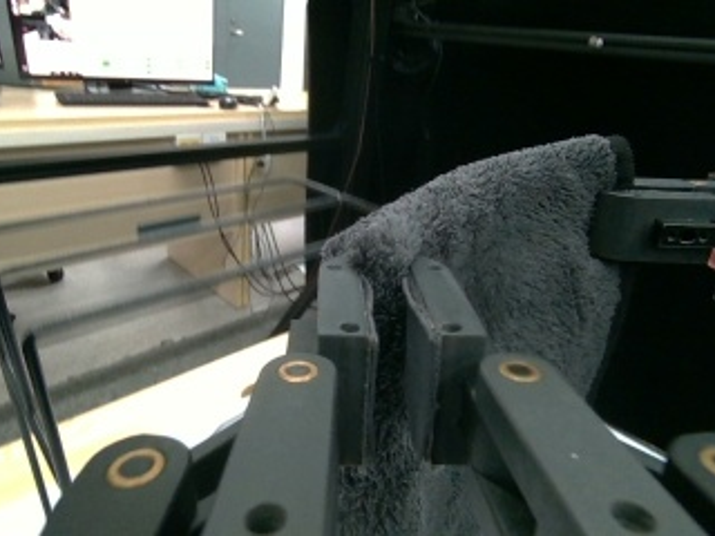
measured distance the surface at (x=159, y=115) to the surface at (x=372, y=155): 25.3 inches
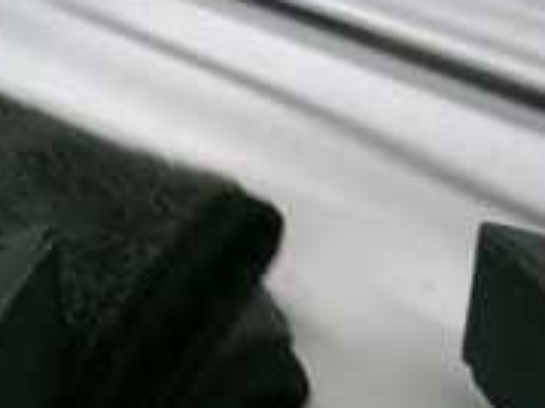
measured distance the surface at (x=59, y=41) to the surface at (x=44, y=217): 3.9 inches
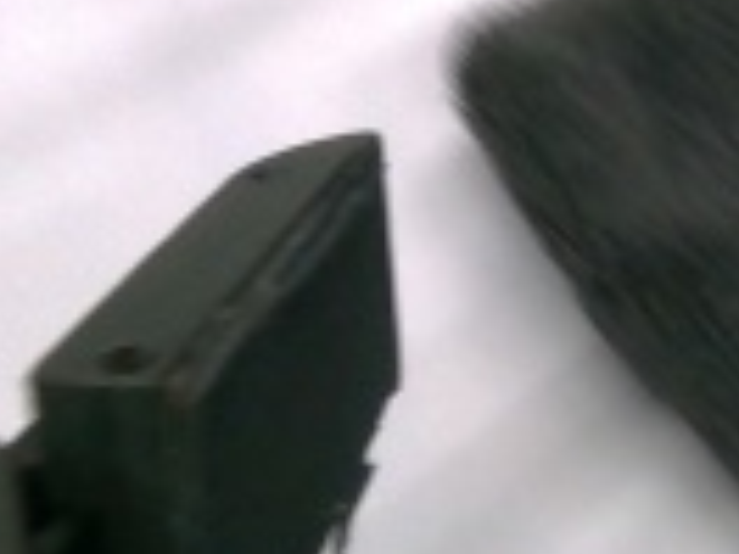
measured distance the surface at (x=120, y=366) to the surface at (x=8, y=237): 4.0 inches
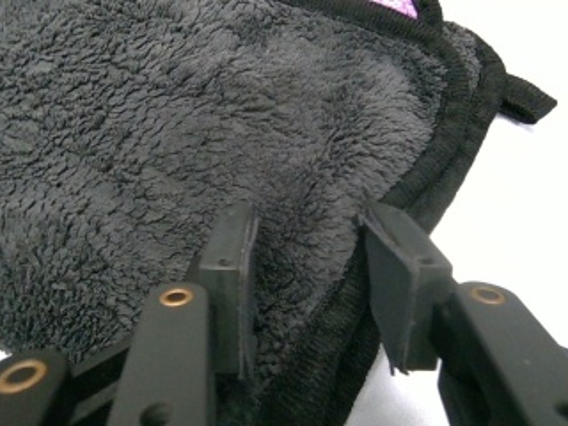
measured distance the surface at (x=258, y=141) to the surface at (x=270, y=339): 2.0 inches
